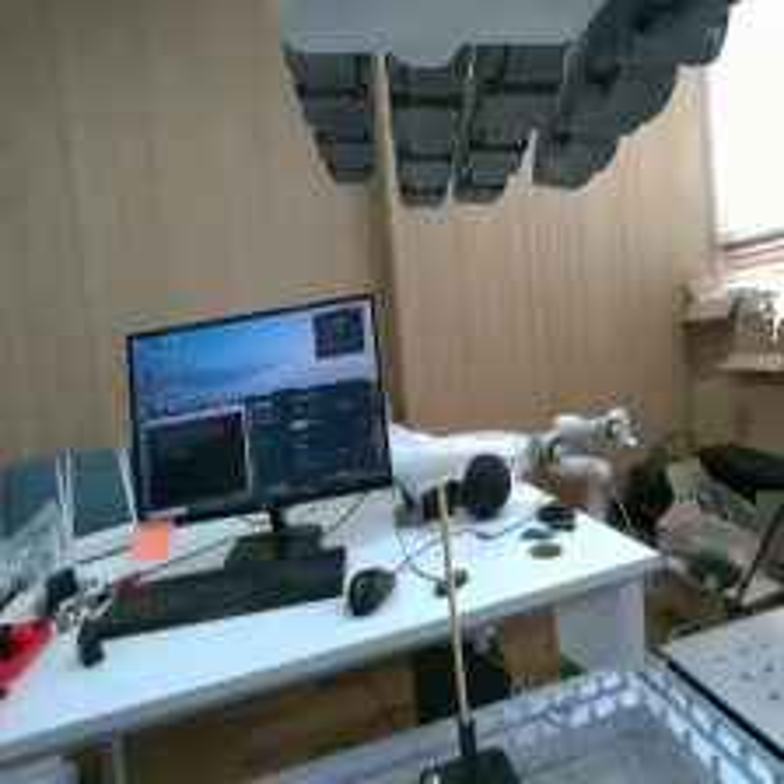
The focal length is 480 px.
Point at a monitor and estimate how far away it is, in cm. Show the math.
Pixel: (278, 411)
Opposite edges: (135, 429), (382, 401)
Apparent size = √((382 − 135)² + (429 − 401)²) = 249 px
Actual size ≈ 53.4 cm
Distance from the camera = focal length × actual size ÷ apparent size = 480 × 53.4 ÷ 249 = 102.9 cm
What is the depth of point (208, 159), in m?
2.763
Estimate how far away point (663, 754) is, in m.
0.358
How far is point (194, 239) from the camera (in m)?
2.752
